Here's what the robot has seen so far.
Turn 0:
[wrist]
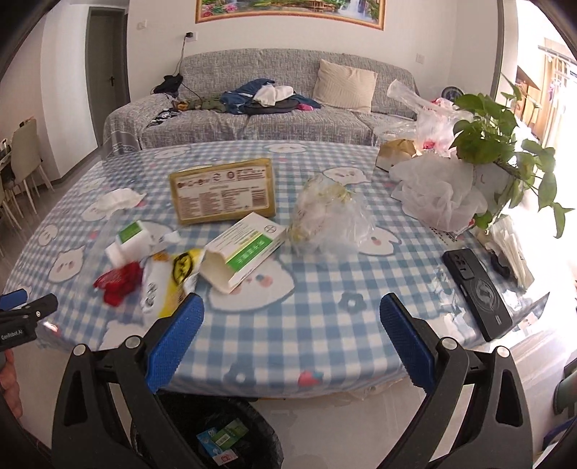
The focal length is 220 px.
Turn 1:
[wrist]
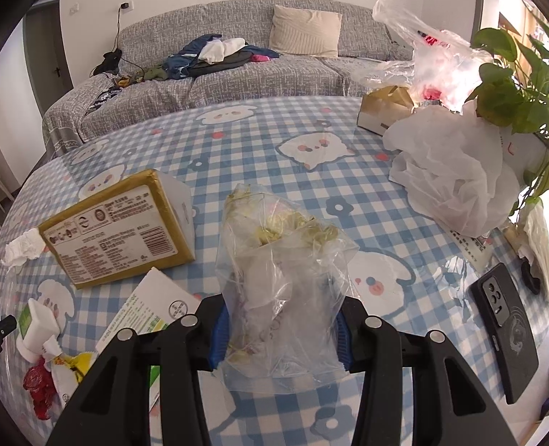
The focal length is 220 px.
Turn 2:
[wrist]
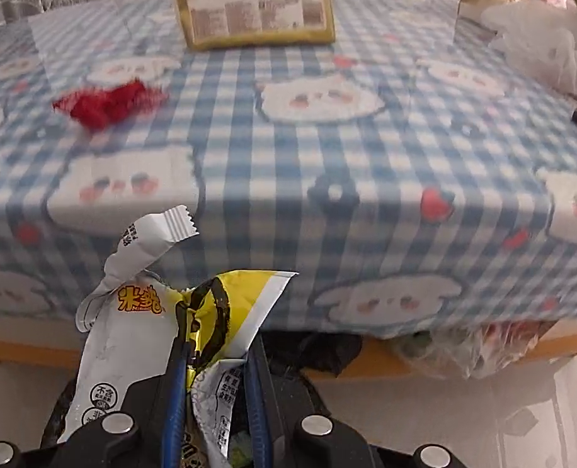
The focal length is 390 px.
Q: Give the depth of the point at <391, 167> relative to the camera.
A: About 9.5 in
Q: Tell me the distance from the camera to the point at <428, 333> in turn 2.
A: About 17.2 in
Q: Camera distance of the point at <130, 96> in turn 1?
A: About 29.2 in
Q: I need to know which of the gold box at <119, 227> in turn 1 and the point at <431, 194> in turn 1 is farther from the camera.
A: The point at <431, 194> in turn 1
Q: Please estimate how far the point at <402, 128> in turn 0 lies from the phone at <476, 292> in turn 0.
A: About 17.7 in
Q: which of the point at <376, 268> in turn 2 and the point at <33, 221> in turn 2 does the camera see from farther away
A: The point at <376, 268> in turn 2
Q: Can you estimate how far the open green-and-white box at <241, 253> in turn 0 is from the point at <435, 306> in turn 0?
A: About 10.1 in
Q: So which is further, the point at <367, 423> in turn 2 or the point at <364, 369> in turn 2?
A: The point at <367, 423> in turn 2
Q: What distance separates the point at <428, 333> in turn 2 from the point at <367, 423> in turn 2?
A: About 9.1 in
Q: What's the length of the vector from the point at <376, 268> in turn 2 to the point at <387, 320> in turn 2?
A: About 3.2 in
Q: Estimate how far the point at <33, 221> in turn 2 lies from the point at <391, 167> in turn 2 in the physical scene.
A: About 9.2 in
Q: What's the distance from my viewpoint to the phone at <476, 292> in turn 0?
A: About 9.3 in
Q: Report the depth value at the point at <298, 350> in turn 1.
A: About 3.3 in
